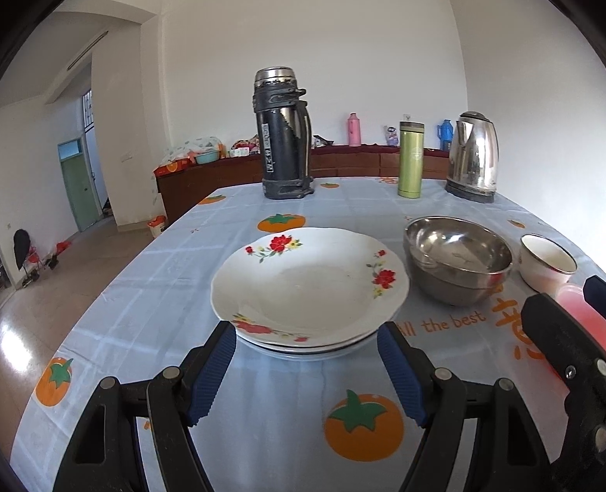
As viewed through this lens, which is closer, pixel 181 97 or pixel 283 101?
pixel 283 101

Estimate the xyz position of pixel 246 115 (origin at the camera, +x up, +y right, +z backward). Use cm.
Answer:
(146.0, -62.7, -232.3)

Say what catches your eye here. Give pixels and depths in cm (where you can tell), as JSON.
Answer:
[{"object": "black thermos", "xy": [282, 138], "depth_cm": 50.9}, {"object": "small white enamel bowl", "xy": [546, 260]}, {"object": "pink plastic bowl", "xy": [583, 316]}, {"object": "tablecloth", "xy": [147, 289], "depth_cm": 28.1}, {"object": "green flask", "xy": [411, 161], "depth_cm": 49.3}, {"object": "steel bowl", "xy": [458, 258], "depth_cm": 22.8}]

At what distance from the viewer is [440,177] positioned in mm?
2030

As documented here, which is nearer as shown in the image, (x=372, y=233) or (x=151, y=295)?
(x=151, y=295)

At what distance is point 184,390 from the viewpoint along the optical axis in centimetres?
6.2

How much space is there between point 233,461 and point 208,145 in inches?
110.66

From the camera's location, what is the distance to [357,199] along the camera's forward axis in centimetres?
53.0

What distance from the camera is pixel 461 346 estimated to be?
0.161 m

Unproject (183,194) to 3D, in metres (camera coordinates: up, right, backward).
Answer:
(0.589, -1.313, -2.368)

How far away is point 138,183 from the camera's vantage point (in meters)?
2.738

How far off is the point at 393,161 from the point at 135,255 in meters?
2.937

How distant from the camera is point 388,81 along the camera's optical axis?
1.992m

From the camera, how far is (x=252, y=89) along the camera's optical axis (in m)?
2.179

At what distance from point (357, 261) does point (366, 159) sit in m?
2.088

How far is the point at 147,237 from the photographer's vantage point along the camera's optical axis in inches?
106.34

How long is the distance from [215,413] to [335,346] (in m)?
0.103

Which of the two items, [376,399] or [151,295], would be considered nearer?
[376,399]
